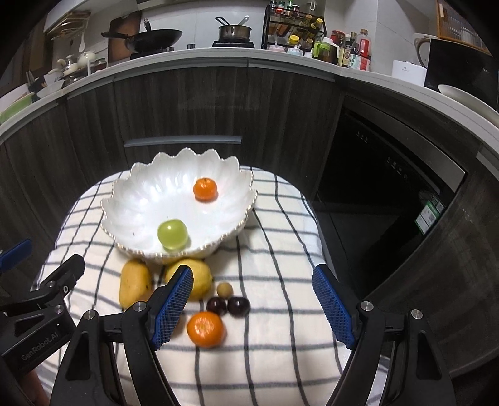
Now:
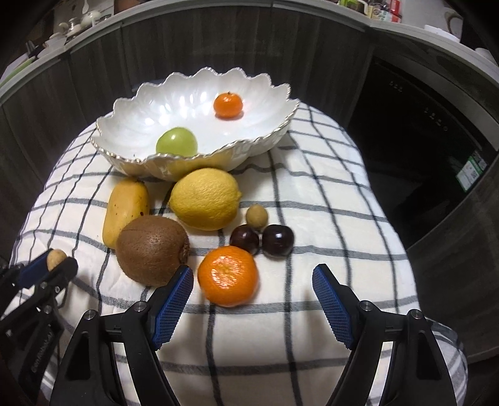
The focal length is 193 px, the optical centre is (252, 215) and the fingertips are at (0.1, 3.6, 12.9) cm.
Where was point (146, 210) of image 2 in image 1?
[149, 283]
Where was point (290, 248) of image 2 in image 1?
[247, 310]
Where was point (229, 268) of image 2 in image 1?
[205, 325]
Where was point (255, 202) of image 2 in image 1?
[224, 277]
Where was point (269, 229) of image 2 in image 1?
[232, 299]
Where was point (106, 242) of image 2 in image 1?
[123, 305]
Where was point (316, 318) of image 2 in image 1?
[267, 355]
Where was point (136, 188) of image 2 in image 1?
[140, 268]
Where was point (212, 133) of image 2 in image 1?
[193, 217]
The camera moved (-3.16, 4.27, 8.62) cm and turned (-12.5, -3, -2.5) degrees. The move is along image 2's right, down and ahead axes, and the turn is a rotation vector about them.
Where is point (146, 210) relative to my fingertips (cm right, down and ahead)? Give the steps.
Match in image 1: (149, 283)
Lens distortion: too large to triangulate
Estimated depth ≈ 16.7 cm
Right of the camera ≈ -10.2 cm
Down from the camera ≈ -0.5 cm
Offset = (right, down, depth) - fingertips = (-10.2, -0.5, 16.7) - (0.1, 3.6, 12.9) = (-10.3, -4.1, 3.8) cm
Is that point where the fingertips would close? no
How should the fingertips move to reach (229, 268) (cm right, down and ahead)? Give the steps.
Match in image 1: (205, 325)
Lens distortion: too large to triangulate
Estimated depth ≈ 12.7 cm
Right of the camera = (x - centre x) · depth / focal length = (229 - 252) · 12.7 / 193 = -1.5 cm
Down from the camera = (y - centre y) · depth / focal length = (268 - 215) · 12.7 / 193 = 3.5 cm
Offset = (right, down, depth) - fingertips = (-1.5, 3.5, 12.7) - (0.1, 3.6, 12.9) = (-1.6, -0.1, -0.2) cm
Is that point where the fingertips would close? yes
